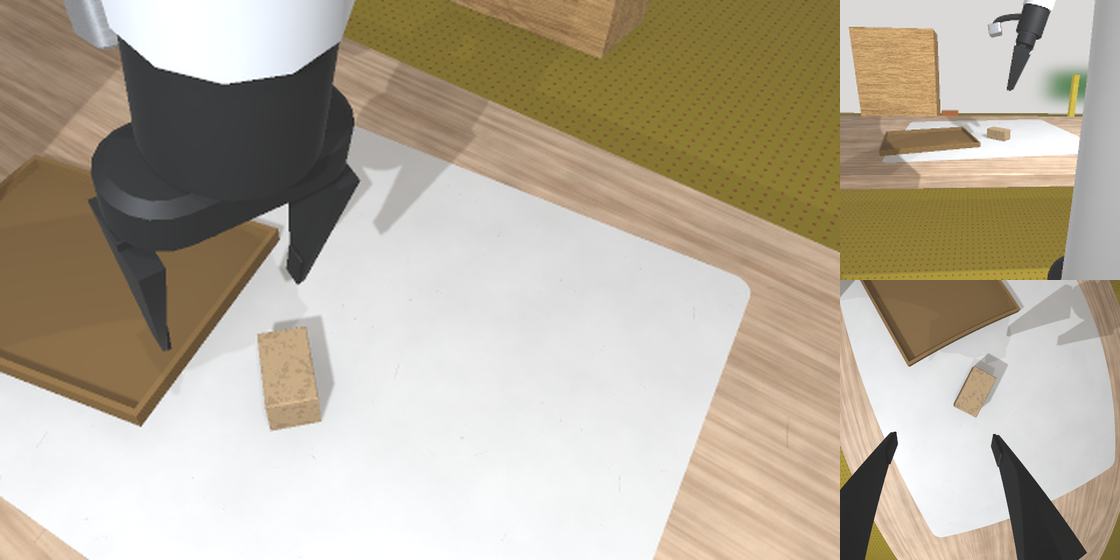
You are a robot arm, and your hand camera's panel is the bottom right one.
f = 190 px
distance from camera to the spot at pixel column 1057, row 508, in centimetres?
~35.1 centimetres
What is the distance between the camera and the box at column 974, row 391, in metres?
~0.243 metres
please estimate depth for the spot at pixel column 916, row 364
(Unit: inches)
~9.8 inches
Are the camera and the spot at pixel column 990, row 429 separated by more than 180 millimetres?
yep
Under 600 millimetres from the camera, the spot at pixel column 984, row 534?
yep
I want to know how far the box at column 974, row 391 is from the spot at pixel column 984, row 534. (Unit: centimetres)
~28.6 centimetres
